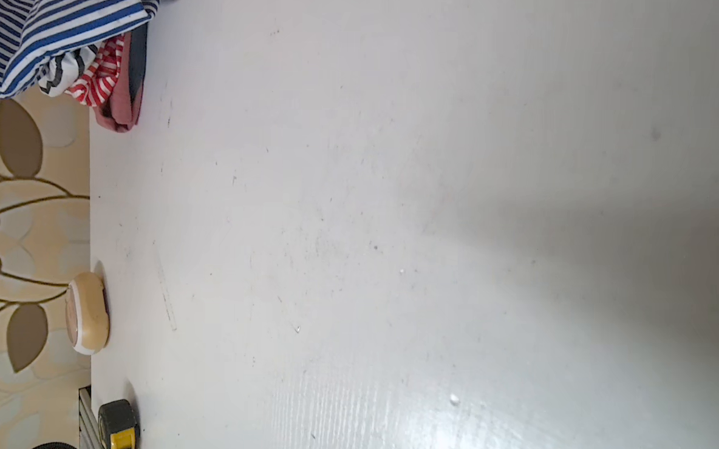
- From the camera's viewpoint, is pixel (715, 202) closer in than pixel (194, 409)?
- yes
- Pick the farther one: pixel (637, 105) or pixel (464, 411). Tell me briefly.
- It would be pixel (464, 411).
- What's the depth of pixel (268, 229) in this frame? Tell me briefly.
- Estimated at 22.5 centimetres.
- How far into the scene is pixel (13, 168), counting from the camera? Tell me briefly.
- 55.4 centimetres, roughly.
